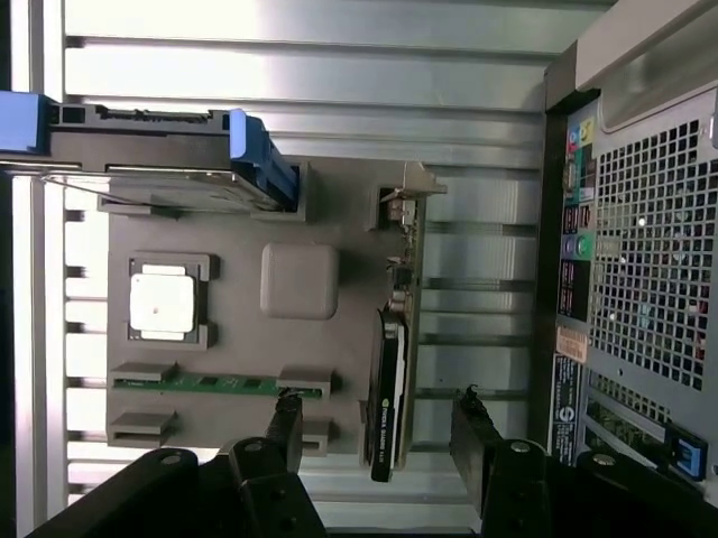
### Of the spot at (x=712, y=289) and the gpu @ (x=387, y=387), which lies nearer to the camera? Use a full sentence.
Of the spot at (x=712, y=289) and the gpu @ (x=387, y=387), the one in front from the camera's view is the spot at (x=712, y=289).

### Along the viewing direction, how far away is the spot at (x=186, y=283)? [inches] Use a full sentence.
Along the camera's viewing axis, the spot at (x=186, y=283) is 11.4 in out.

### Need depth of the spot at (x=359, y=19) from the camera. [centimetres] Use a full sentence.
Along the camera's viewing axis, the spot at (x=359, y=19) is 30.3 cm out.

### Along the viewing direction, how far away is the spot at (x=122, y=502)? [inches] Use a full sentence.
Looking through the camera, the spot at (x=122, y=502) is about 3.1 in away.

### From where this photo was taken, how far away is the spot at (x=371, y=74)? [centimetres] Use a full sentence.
The spot at (x=371, y=74) appears at a camera distance of 30.5 cm.

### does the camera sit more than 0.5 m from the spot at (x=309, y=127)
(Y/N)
N

